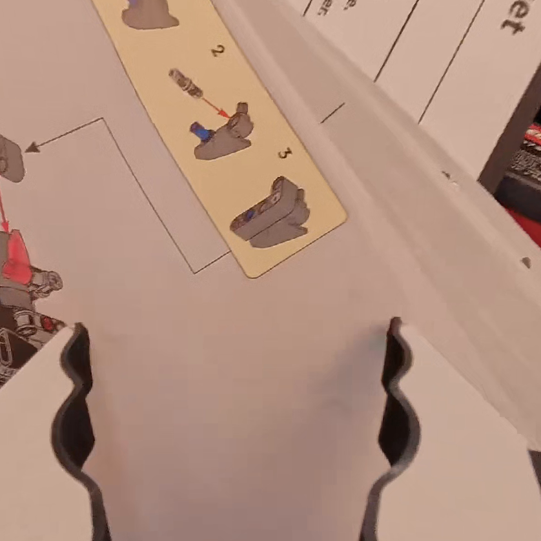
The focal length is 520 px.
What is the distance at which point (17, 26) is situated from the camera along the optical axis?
0.504 feet

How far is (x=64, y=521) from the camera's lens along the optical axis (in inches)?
2.65

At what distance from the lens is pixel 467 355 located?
155 mm

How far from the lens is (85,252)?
142 mm

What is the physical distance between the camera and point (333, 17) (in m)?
0.181

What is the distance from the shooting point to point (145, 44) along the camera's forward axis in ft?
0.532

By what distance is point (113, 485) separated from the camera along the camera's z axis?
13.2cm

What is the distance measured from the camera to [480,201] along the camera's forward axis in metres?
0.167
